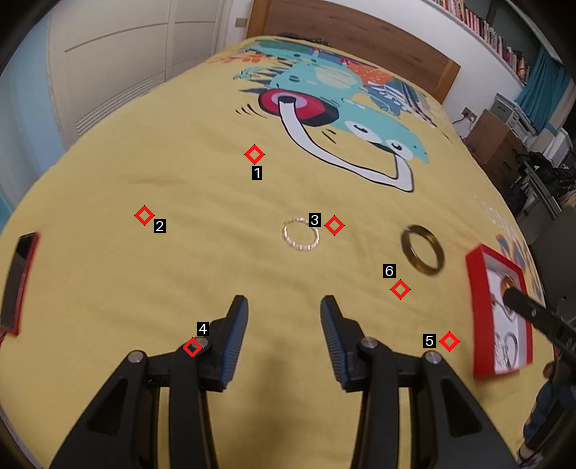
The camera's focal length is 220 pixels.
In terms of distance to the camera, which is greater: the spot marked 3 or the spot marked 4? Probably the spot marked 3.
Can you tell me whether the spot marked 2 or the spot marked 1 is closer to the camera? Looks like the spot marked 2.
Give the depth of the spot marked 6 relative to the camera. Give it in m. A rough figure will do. That's 0.22 m.
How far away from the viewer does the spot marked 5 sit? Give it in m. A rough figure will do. Approximately 0.20 m.
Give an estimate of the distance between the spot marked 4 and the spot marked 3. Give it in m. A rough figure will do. Estimated: 0.21 m.
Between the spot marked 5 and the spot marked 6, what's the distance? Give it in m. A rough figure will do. ~0.10 m
